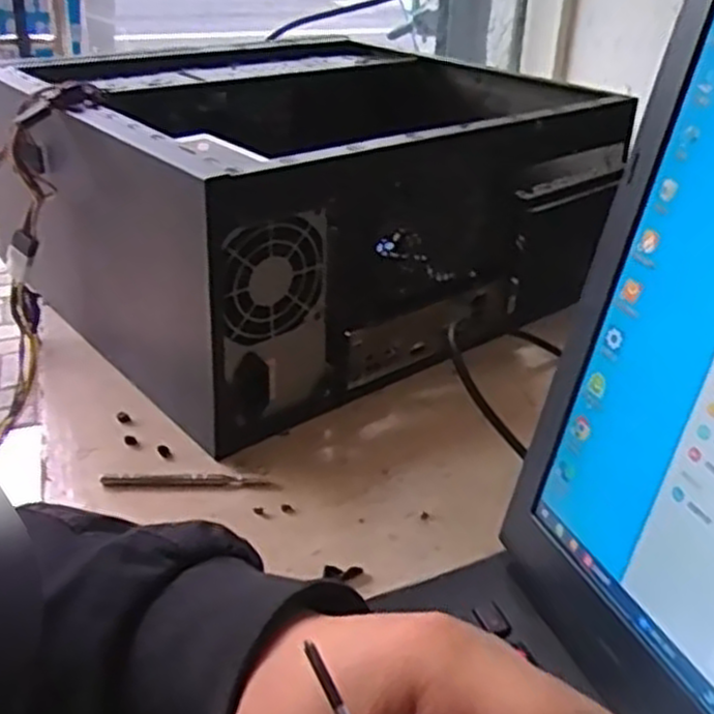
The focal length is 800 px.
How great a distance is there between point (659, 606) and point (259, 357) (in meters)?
0.267

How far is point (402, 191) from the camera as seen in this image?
506mm

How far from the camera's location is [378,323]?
54.3cm

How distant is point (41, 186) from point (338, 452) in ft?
0.863

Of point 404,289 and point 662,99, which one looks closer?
point 662,99

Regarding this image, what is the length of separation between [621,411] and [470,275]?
0.290 m

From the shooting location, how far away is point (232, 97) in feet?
2.189

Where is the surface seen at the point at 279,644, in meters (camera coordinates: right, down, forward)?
(-0.022, 0.081, 0.239)

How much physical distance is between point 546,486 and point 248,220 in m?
0.210

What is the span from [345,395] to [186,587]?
0.920 feet

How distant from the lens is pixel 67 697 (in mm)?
261

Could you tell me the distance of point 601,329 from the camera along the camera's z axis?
314 millimetres

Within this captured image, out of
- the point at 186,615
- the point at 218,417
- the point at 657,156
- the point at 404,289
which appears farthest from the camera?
the point at 404,289

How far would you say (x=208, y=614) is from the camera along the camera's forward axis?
0.260 m

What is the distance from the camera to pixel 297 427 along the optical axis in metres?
0.524

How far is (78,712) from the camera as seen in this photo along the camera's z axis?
26.3 centimetres

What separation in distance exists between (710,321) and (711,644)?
0.104m

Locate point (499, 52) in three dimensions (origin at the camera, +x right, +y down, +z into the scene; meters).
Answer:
(0.178, -0.382, 0.972)

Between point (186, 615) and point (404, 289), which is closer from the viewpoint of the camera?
point (186, 615)

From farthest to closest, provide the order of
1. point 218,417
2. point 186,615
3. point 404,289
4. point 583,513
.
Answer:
point 404,289, point 218,417, point 583,513, point 186,615

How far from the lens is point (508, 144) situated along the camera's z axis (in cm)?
54.1

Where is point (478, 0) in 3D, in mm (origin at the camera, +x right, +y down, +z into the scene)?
(149, -438, 947)

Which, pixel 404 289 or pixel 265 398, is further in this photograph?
pixel 404 289
